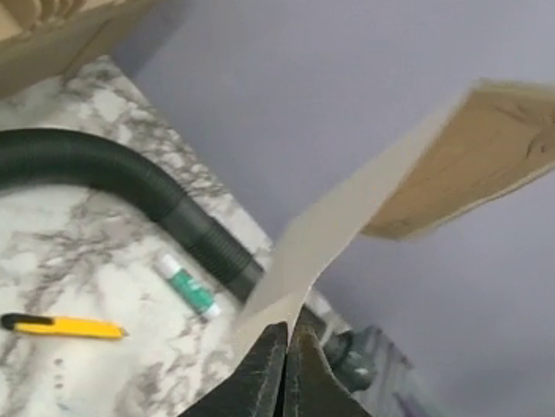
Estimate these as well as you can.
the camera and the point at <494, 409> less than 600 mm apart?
nope
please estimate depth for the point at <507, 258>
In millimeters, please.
771 mm
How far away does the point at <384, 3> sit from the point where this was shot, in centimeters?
70.0 cm
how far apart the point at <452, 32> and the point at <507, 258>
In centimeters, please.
28.9 cm
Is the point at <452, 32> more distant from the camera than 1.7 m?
nope
